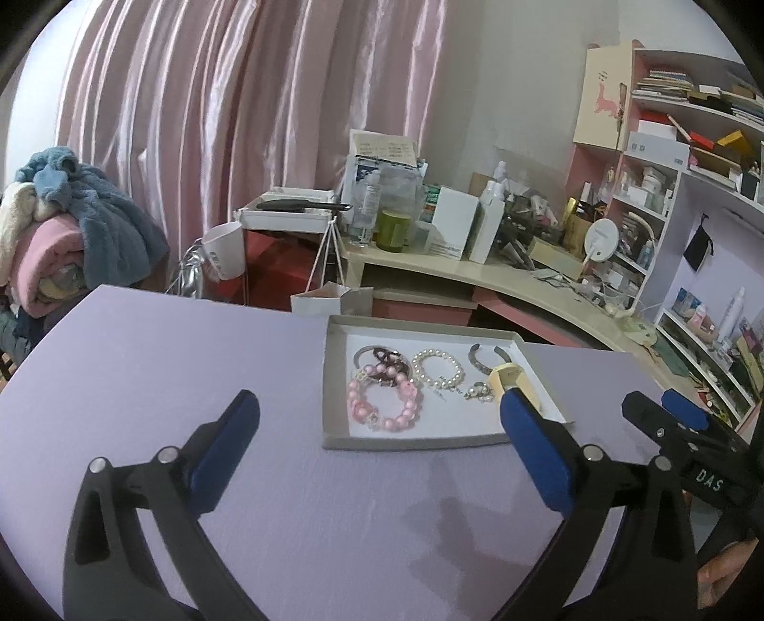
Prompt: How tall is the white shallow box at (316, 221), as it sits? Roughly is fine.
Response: around 91 millimetres

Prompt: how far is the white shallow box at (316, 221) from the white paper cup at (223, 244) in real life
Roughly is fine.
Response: around 205 millimetres

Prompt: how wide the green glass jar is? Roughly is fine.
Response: around 78 millimetres

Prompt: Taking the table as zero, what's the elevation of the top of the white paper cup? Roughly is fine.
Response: around 52 millimetres

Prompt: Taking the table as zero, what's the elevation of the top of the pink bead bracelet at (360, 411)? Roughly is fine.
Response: around 18 millimetres

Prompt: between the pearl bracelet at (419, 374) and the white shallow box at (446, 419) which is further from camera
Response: the pearl bracelet

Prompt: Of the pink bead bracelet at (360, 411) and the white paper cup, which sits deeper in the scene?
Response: the white paper cup

